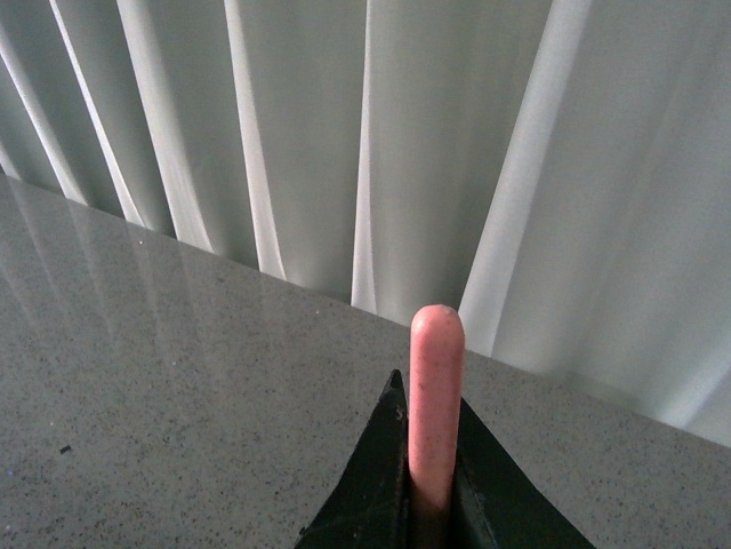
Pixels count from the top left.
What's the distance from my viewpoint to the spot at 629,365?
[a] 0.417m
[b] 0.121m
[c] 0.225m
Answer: a
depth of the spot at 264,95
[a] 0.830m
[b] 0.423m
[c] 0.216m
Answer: b
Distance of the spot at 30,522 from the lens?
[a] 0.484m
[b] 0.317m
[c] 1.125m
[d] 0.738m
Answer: b
